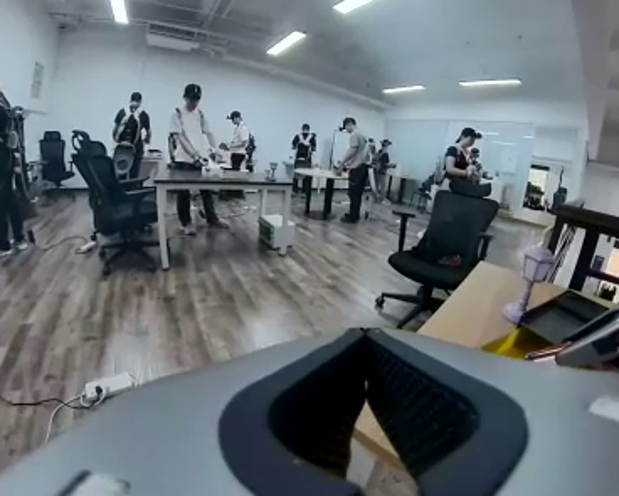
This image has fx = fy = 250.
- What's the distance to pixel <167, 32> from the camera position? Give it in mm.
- Somewhere near 3632 millimeters.
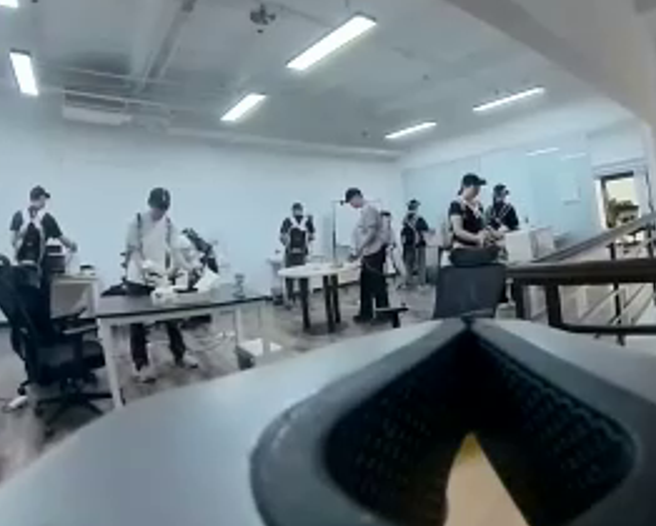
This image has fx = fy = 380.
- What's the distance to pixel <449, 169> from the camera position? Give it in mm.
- Somewhere near 6159 millimeters.
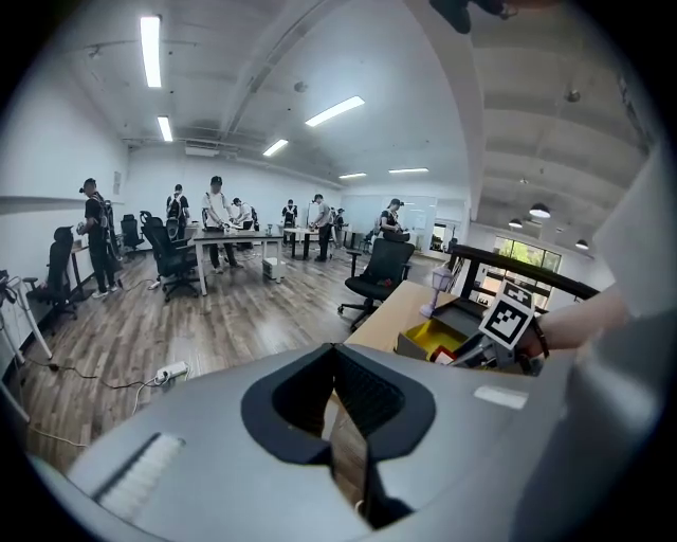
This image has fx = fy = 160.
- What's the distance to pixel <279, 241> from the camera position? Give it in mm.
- Somewhere near 2343 millimeters.
